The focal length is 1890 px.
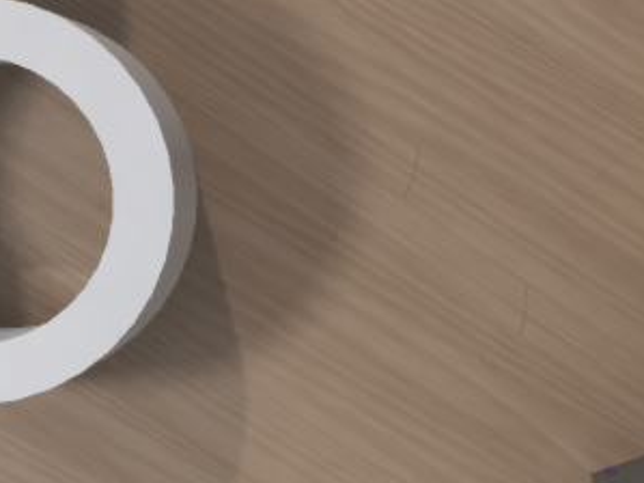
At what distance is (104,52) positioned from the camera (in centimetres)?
49.9

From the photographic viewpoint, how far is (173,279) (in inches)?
21.12

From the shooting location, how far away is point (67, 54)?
1.638 ft

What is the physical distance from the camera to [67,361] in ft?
1.65

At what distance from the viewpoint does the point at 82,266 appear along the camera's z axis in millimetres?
550
